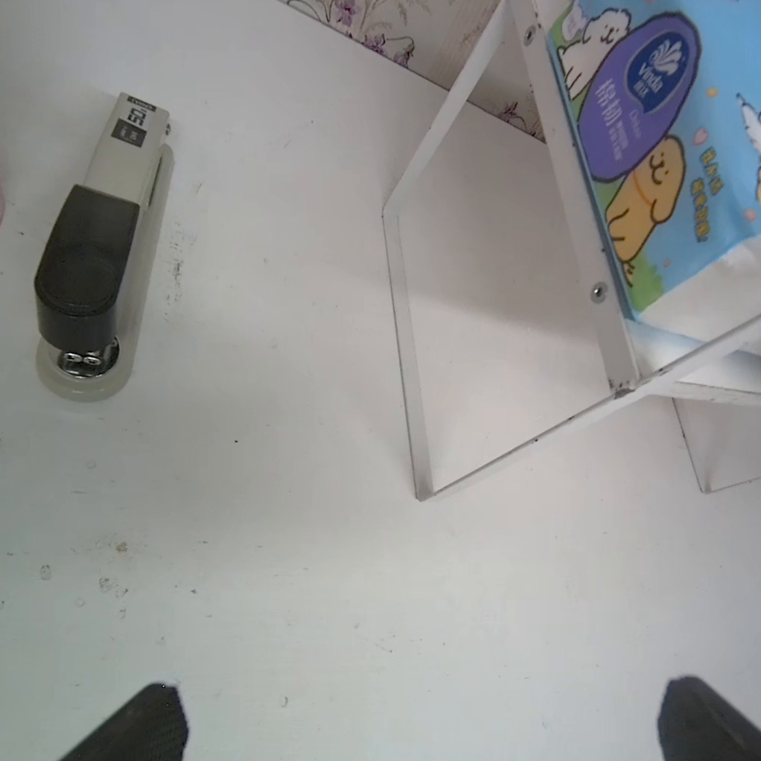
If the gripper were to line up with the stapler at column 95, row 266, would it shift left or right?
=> left
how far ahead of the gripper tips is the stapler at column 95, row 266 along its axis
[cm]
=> 14.4 centimeters
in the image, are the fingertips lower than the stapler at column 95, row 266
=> yes
